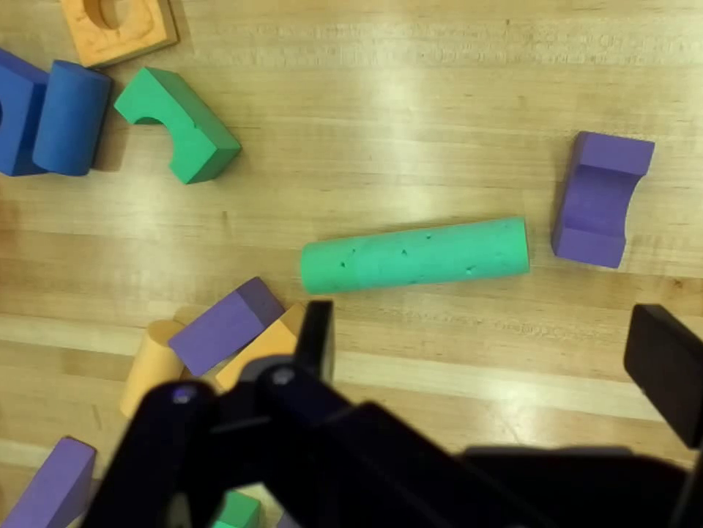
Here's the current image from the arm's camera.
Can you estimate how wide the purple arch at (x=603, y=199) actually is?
4.1 centimetres

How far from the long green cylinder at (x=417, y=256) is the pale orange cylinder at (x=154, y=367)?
23.0 centimetres

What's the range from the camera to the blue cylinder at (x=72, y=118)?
39.3 centimetres

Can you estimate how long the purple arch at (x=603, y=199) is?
7.5 centimetres

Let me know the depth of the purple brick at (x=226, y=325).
39.6 centimetres

